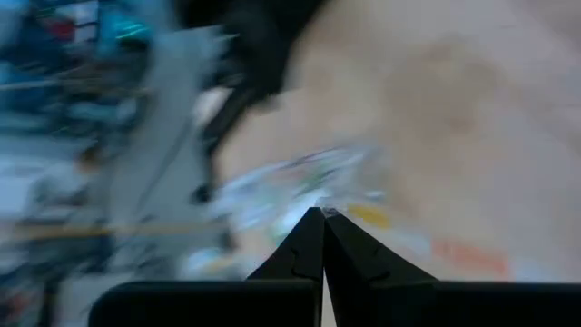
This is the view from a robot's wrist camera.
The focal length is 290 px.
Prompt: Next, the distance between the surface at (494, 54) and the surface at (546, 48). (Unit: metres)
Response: about 0.037 m

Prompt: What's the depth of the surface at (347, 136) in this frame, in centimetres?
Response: about 38.2 cm

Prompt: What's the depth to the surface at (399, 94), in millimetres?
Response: about 336 mm

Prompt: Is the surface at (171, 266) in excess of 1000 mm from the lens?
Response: yep

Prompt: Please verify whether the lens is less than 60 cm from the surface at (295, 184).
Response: yep

